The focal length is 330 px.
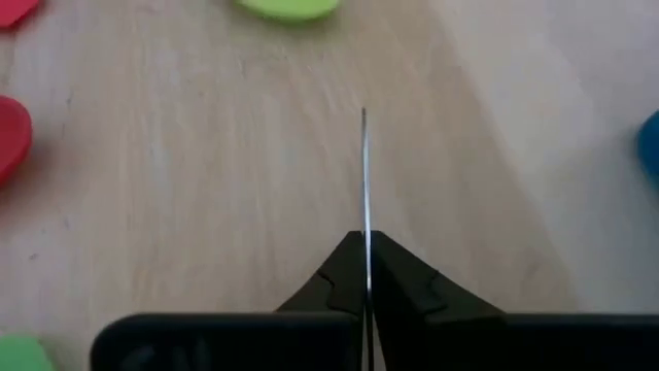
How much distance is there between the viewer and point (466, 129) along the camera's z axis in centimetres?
13.8

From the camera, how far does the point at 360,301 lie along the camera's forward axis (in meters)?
0.063

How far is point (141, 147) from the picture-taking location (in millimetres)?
127

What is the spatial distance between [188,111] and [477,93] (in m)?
0.123

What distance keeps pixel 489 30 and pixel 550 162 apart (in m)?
0.072

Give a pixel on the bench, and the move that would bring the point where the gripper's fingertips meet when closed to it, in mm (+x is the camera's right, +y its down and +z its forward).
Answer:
[206,186], offset (-56, -19, 13)

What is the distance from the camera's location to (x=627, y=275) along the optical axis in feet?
0.386

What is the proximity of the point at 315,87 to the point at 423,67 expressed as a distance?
1.97 inches

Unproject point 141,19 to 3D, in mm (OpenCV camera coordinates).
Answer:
(-87, -77, 152)

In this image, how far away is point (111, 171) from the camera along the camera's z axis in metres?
0.123

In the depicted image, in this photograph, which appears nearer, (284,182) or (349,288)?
(349,288)

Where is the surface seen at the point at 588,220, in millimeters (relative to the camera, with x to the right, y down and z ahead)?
(98, 13, 125)

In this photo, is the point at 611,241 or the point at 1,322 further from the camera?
the point at 611,241

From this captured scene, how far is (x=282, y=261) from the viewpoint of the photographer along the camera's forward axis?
0.114 meters

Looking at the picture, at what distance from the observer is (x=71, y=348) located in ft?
0.329

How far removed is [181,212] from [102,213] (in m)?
0.028

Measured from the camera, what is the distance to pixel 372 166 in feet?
0.424

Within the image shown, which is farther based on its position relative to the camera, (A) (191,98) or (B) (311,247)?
(A) (191,98)
